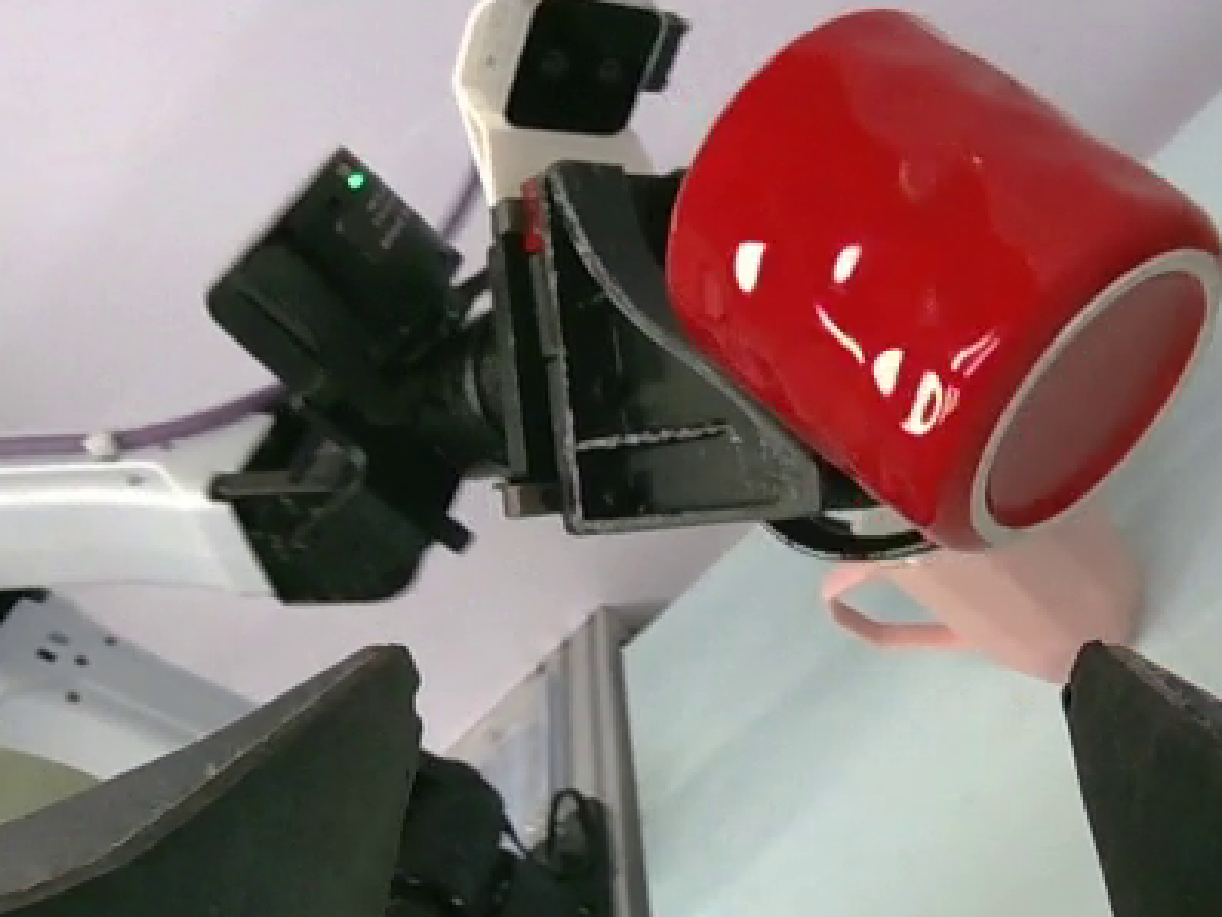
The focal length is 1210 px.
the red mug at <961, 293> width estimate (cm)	10.8
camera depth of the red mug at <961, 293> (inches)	8.3
